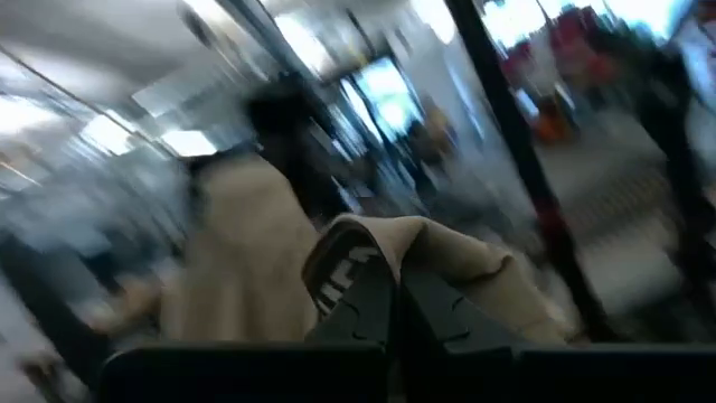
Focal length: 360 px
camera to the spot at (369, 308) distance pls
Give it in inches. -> ~2.6 inches
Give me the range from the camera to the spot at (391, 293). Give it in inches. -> ~2.9 inches
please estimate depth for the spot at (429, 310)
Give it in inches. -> ~2.7 inches
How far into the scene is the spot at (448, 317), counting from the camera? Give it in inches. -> ~2.5 inches
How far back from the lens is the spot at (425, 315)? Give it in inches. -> ~2.6 inches
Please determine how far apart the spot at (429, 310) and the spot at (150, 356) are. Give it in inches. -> ~1.9 inches
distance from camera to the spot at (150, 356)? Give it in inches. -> ~1.4 inches
